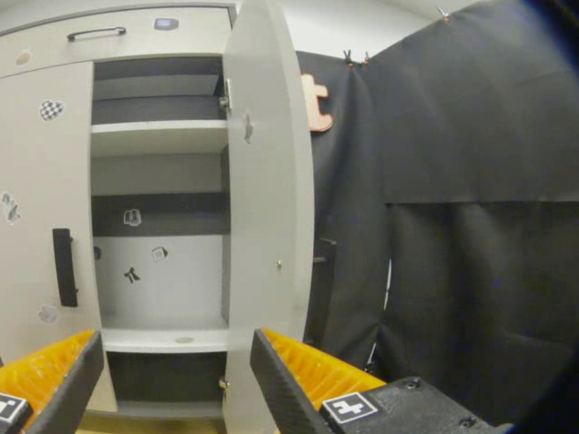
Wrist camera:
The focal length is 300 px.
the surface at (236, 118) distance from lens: 397 mm
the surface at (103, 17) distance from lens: 356 mm
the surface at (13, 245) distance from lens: 310 mm
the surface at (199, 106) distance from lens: 699 mm
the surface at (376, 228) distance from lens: 1208 mm
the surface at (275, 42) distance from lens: 213 mm
